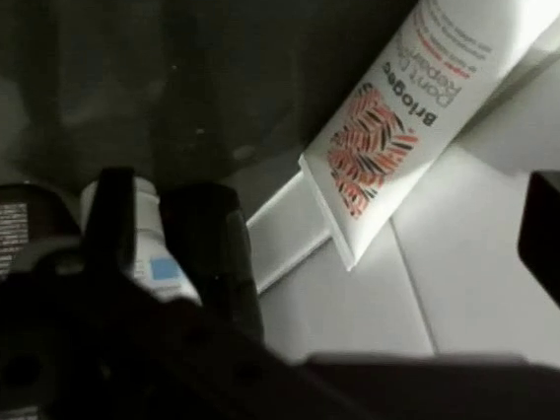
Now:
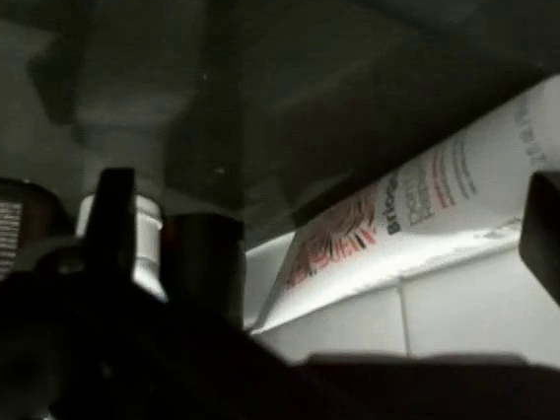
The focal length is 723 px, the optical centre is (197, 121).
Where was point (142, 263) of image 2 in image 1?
[146, 235]
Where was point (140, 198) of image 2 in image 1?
[136, 179]
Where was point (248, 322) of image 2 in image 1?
[261, 284]
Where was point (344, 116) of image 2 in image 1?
[293, 46]
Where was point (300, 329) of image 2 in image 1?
[308, 272]
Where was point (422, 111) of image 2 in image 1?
[360, 25]
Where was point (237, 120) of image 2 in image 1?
[200, 71]
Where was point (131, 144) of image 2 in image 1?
[113, 119]
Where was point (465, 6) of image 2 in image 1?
out of view
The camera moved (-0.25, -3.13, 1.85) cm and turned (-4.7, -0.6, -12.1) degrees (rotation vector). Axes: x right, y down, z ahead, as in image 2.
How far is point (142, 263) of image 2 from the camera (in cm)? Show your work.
Match in image 1: (146, 235)
Lens distortion: small
With the camera's turn undone = (146, 235) rotated by (4.7, 0.6, 12.1) degrees = (138, 163)
Disparity in y = 163 - 263 = -100 px
Pixels from centre = 163 - 121 = 42 px
Depth = (focal length × move down - pixels from centre × move ahead) / disparity = (723 × (-3.13) - 42 × 1.85) / (-100) = (-2262.99 - 77.7) / (-100) = -2340.69 / (-100) = 23.4 cm
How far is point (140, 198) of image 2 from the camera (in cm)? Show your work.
Match in image 1: (136, 179)
Lens distortion: small
With the camera's turn undone = (136, 179) rotated by (4.7, 0.6, 12.1) degrees = (139, 107)
Disparity in y = 107 - 198 = -91 px
Pixels from centre = 107 - 121 = -14 px
Depth = (focal length × move down - pixels from centre × move ahead) / disparity = (723 × (-3.13) - (-14) × 1.85) / (-91) = (-2262.99 - (-25.9)) / (-91) = -2237.09 / (-91) = 24.6 cm
